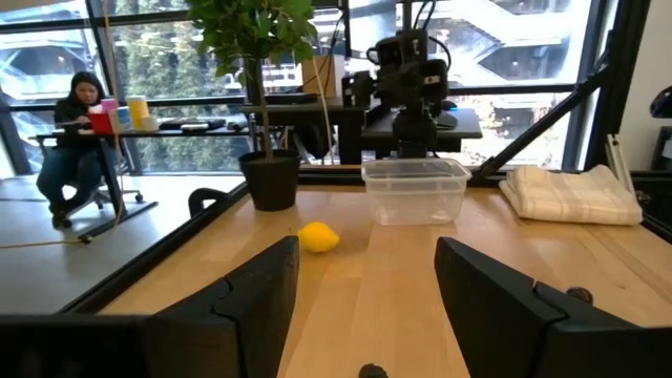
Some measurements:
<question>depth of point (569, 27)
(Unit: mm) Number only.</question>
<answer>2471</answer>
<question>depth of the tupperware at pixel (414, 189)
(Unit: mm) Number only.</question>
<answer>525</answer>
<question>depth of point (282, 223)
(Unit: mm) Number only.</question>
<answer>593</answer>
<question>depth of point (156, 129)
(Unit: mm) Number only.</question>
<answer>1996</answer>
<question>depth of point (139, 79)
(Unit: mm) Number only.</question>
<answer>3082</answer>
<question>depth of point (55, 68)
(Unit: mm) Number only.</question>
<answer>3112</answer>
